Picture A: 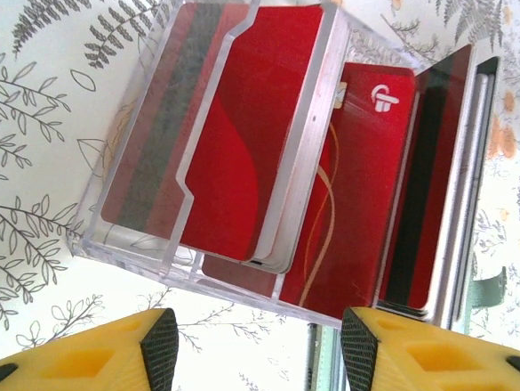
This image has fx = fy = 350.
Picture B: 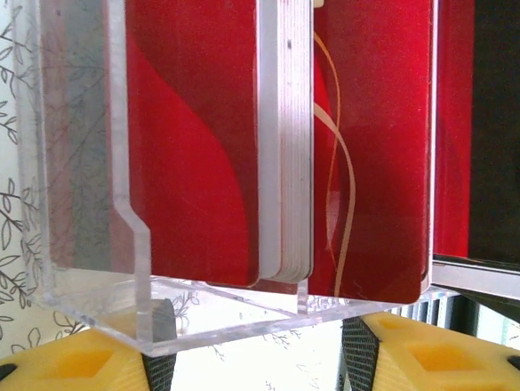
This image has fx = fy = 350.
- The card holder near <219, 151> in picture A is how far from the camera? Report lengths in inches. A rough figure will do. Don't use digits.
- Four inches.
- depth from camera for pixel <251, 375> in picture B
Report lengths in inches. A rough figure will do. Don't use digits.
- Five inches.
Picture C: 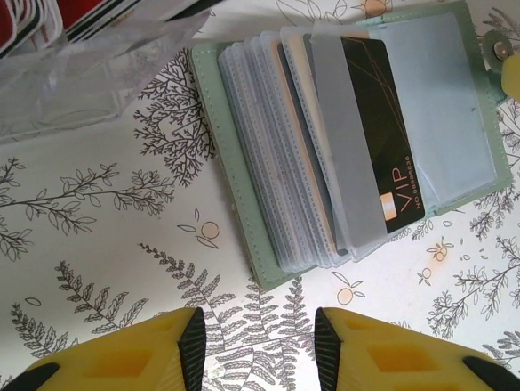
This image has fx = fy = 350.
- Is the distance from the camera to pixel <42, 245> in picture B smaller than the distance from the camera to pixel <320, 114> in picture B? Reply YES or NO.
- NO.
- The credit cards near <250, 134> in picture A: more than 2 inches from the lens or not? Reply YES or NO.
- YES.
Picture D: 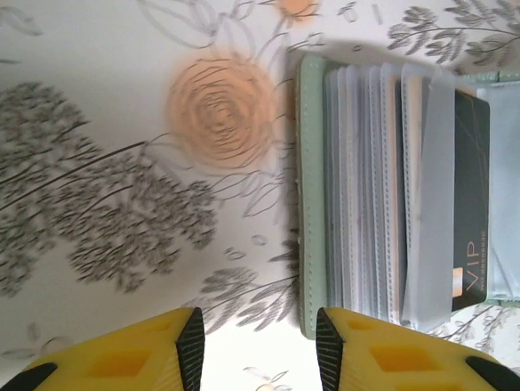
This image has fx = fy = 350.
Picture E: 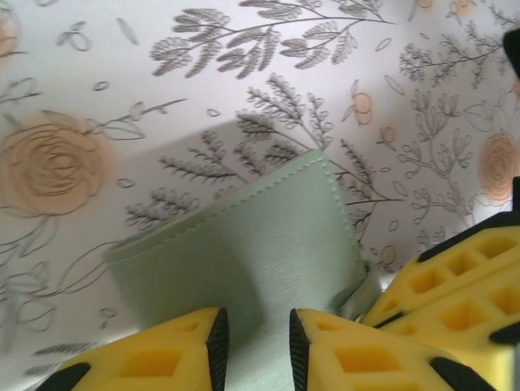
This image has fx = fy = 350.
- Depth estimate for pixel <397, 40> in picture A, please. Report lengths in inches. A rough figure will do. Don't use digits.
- Nine inches.
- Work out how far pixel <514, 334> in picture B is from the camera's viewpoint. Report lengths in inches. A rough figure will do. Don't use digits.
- Ten inches.
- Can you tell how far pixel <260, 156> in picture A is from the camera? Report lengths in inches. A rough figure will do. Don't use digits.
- Four inches.
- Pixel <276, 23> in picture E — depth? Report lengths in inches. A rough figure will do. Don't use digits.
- Five inches.
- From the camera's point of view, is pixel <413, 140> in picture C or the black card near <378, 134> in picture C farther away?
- Pixel <413, 140> in picture C.
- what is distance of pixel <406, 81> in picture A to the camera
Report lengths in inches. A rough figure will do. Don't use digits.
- Five inches.
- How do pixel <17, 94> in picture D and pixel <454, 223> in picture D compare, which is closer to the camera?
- Pixel <17, 94> in picture D.
